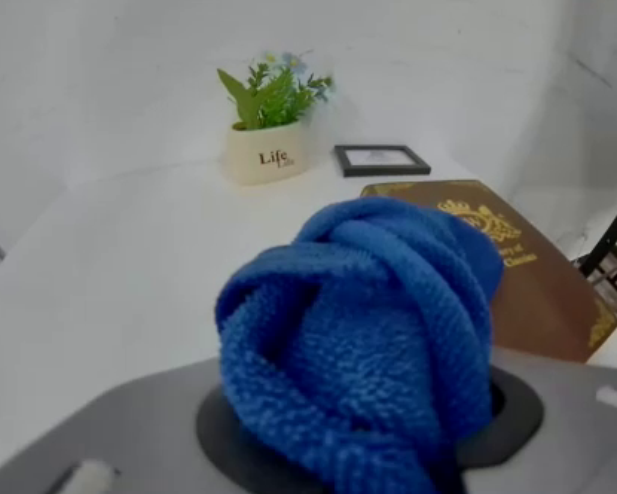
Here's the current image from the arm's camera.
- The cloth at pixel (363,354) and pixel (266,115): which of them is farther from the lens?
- pixel (266,115)
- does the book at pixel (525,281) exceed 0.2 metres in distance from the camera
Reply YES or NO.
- NO
